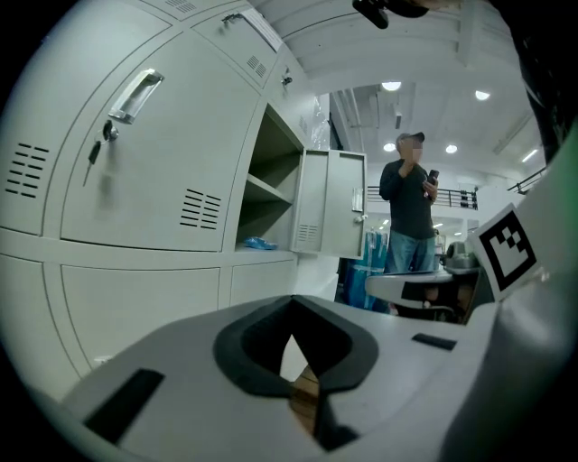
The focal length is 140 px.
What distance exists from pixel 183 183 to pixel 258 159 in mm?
561

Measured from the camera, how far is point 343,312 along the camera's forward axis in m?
0.076

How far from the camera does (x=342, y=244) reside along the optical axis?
466mm

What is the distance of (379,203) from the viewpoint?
15.623ft

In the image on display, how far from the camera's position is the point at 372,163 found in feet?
16.238

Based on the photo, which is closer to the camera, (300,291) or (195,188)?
(195,188)

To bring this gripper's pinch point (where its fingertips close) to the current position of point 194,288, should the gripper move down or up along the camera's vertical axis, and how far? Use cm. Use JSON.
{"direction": "down", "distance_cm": 4.9}

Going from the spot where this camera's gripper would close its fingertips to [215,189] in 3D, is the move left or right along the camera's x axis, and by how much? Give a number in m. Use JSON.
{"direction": "left", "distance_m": 0.146}

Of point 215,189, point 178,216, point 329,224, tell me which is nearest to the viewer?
point 178,216

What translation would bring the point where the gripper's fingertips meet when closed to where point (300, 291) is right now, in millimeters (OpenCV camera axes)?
(34, 201, 425)

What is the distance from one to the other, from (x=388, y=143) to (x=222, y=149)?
6.182m

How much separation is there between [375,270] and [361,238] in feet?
3.774

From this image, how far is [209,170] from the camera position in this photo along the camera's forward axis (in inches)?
8.33

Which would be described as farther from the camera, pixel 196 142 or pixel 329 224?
pixel 329 224

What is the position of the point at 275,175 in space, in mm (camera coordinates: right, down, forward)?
(-69, -267, 630)

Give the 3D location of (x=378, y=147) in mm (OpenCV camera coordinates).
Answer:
(3492, -3284, 4326)

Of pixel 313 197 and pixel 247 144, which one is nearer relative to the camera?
pixel 247 144

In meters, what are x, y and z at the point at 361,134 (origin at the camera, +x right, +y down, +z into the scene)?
(2.577, -3.463, 3.992)

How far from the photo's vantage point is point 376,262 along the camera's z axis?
51.44 inches

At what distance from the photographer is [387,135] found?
3.647m

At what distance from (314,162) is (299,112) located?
0.740ft

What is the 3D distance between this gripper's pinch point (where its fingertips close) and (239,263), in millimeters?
215

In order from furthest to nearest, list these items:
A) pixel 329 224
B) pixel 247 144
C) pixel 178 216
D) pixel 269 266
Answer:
pixel 329 224 > pixel 269 266 > pixel 247 144 > pixel 178 216

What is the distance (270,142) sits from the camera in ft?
1.629

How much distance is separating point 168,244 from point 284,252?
321 mm

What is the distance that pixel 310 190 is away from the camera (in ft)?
1.656

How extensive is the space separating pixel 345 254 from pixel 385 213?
556.0cm
